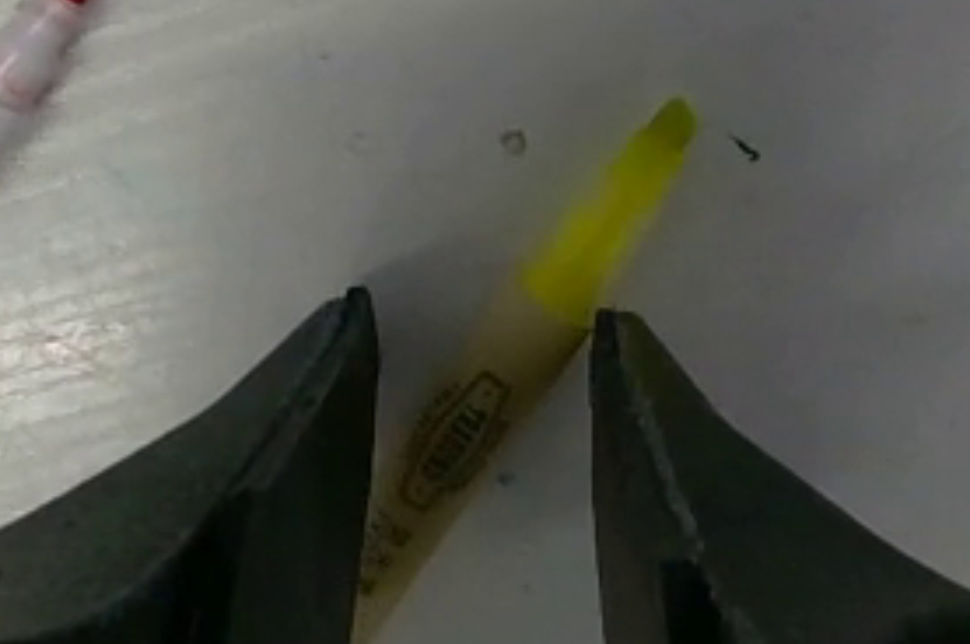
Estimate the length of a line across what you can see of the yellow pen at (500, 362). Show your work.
Actual size ≈ 1.1 cm
Opposite edges: (469, 342), (545, 393)
Size in the image = sqrt((545 - 469)^2 + (393 - 342)^2) = 92 px
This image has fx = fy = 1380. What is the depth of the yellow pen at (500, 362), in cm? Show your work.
Depth = focal length * actual size / size in the image = 1380 * 1.1 / 92 = 16.5 cm
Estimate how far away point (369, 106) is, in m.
0.147
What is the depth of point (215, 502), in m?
0.090
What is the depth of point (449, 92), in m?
0.147
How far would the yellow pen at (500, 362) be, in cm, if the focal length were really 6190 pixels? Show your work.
Depth = focal length * actual size / size in the image = 6190 * 1.1 / 92 = 74.0 cm
